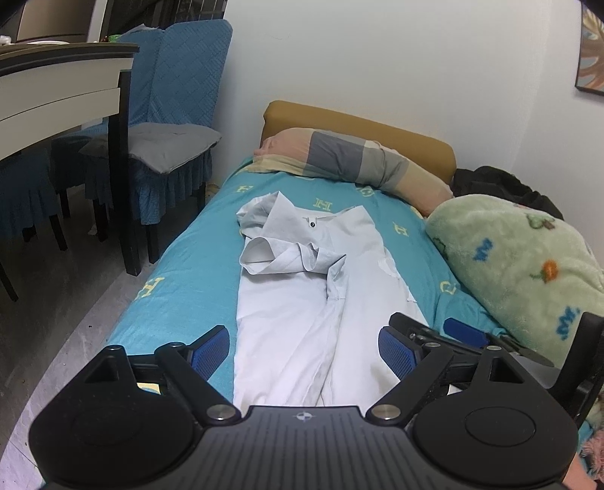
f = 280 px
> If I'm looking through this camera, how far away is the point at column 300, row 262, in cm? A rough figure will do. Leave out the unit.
39
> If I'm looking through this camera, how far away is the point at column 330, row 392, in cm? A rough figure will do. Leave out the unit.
27
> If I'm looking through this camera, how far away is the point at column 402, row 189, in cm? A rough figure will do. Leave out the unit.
80
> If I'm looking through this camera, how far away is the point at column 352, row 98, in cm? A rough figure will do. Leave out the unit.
105
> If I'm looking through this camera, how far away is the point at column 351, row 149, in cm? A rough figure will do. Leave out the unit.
80
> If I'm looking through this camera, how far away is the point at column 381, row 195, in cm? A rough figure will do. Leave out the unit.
81
